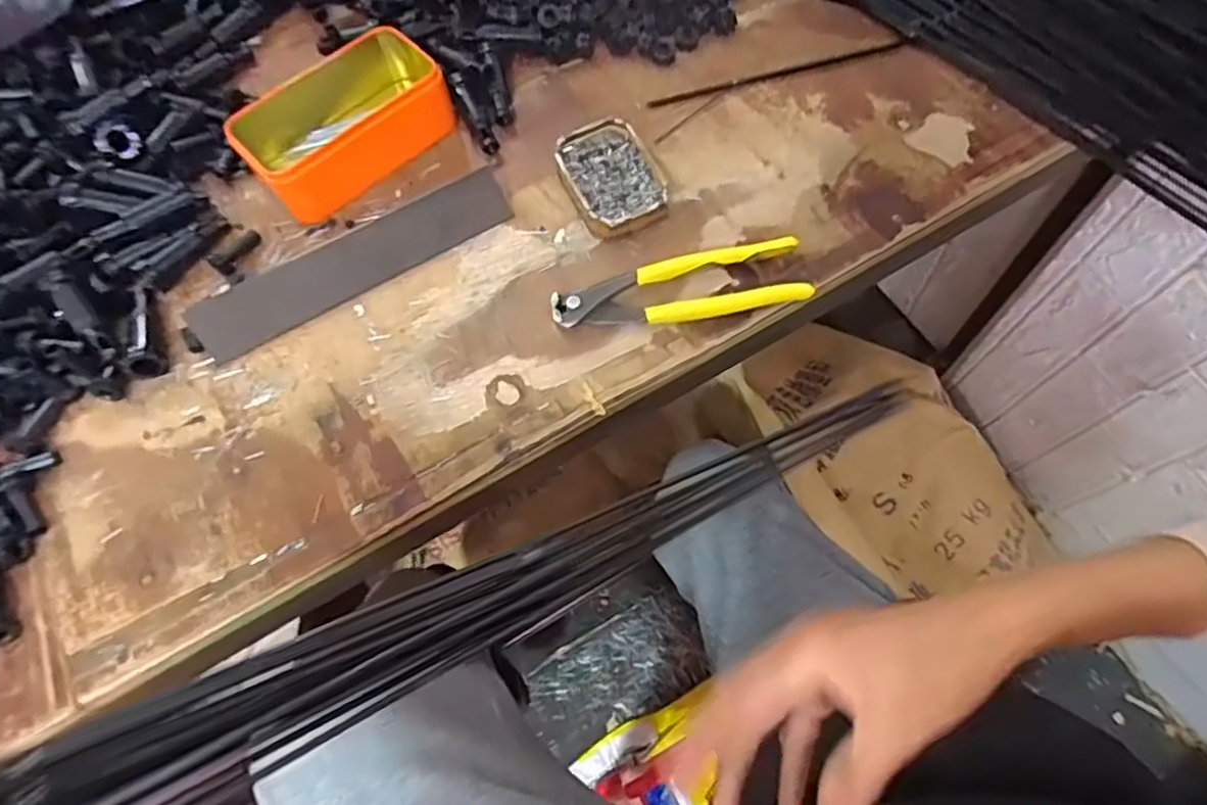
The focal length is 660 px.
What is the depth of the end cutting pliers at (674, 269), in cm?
43.1
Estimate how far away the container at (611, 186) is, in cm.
46.8
